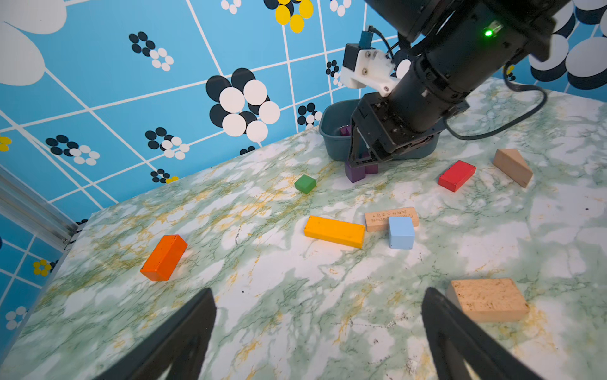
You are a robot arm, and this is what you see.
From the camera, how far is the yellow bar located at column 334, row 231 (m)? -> 0.321 metres
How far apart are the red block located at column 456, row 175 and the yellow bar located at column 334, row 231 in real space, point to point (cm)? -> 22.4 centimetres
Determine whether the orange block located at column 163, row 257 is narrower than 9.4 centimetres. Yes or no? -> yes
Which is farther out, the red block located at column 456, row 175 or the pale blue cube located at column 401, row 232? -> the red block
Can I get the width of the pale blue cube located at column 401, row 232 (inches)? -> 1.3 inches
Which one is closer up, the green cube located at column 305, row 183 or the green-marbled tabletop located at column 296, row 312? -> the green-marbled tabletop
